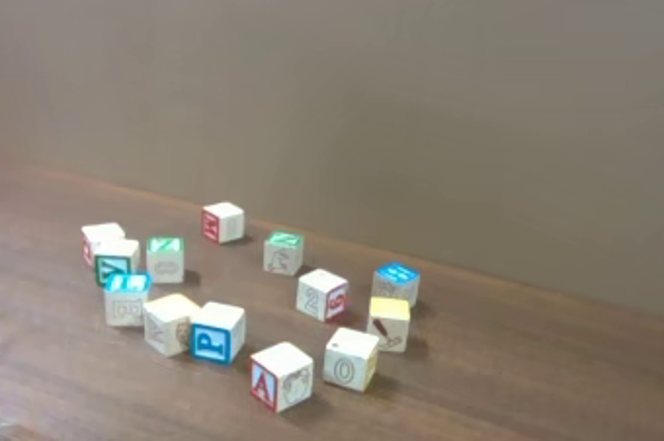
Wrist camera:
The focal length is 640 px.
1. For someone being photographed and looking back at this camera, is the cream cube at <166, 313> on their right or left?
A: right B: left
A: right
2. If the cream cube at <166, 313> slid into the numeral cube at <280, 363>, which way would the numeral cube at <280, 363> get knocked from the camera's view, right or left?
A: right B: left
A: right
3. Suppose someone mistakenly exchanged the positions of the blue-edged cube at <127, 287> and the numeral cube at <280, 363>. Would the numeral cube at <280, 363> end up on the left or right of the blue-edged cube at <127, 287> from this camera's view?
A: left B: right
A: left
